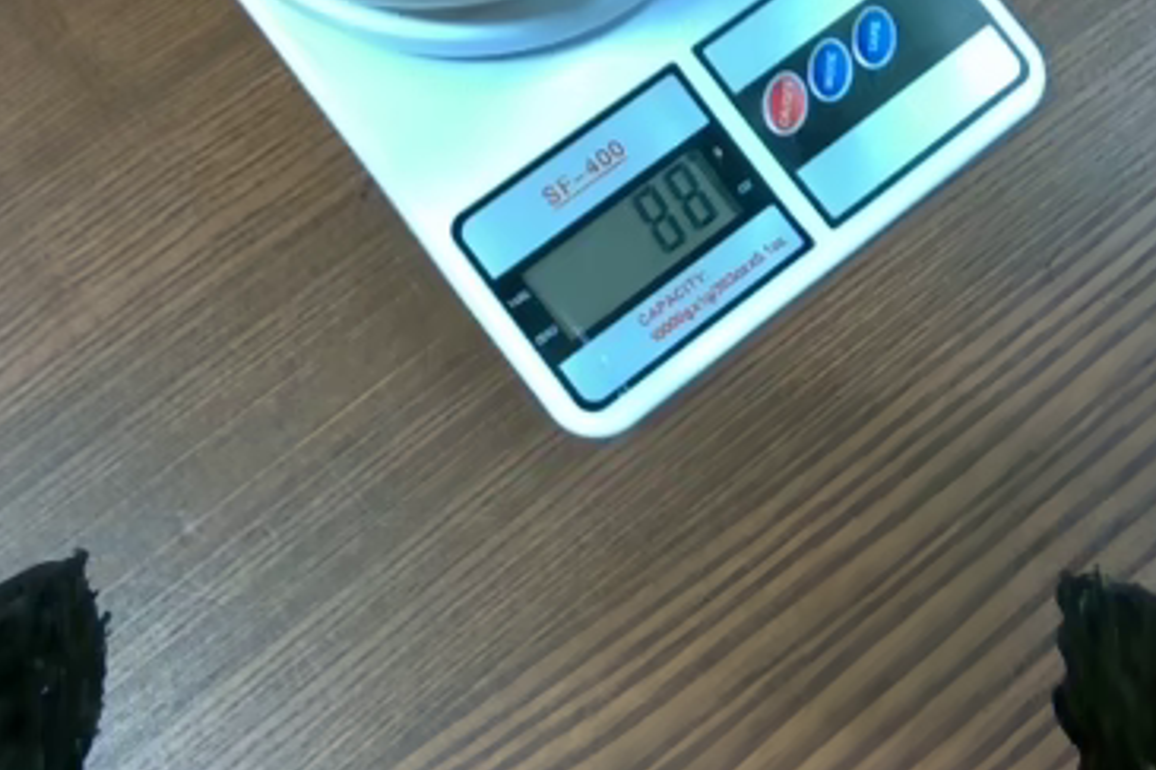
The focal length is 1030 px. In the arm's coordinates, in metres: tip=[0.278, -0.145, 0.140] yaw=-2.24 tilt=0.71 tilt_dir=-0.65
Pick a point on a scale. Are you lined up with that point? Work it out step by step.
Scale: at (920, 87)
Spot straight below the gripper: (609, 571)
Offset right in the picture ≈ 0.075 m
Offset up in the picture ≈ 0.116 m
Picture right, in the arm's axes = (cos(yaw), sin(yaw)) = (cos(-2.24), sin(-2.24)) = (-0.620, -0.784)
Picture up, in the arm's axes = (-sin(yaw), cos(yaw)) = (0.784, -0.620)
Move = offset right · picture right + offset up · picture up = 0.075 · (-0.620, -0.784) + 0.116 · (0.784, -0.620) = (0.044, -0.131) m
Target = tip + move = (0.278, -0.145) + (0.044, -0.131) = (0.322, -0.276) m
Length of the move = √(0.044² + (-0.131)²) = 0.138 m
Lined up (within 0.02 m)? 0.138 ≥ 0.02, so no
